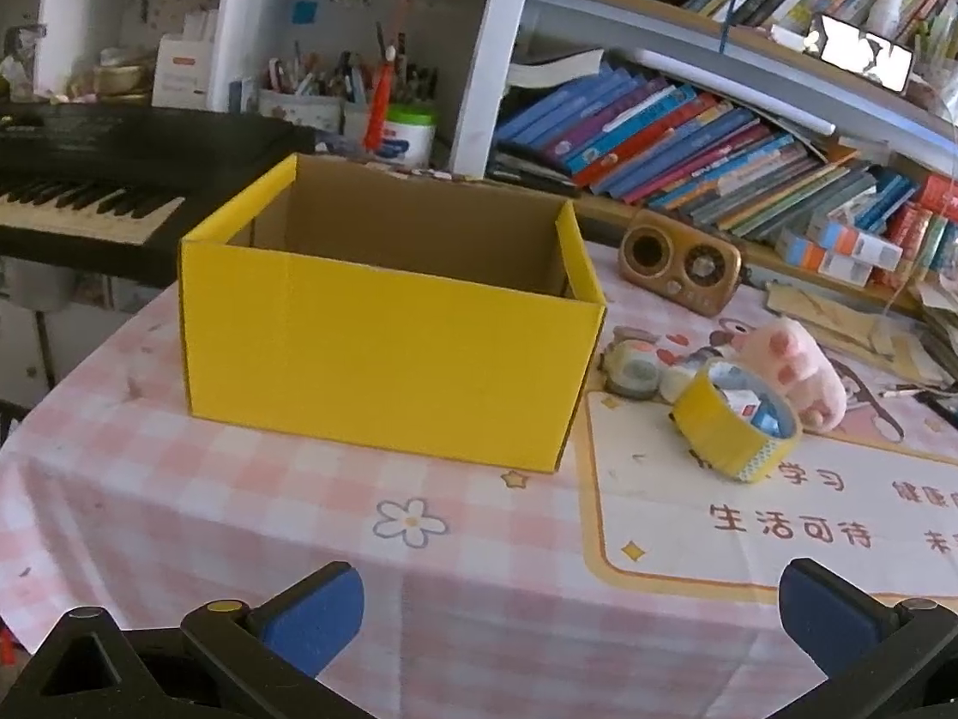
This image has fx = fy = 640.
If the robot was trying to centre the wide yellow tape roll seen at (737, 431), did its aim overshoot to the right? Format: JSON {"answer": "no"}
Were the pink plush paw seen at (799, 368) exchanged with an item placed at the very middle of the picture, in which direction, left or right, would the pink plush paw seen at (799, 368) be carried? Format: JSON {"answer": "left"}
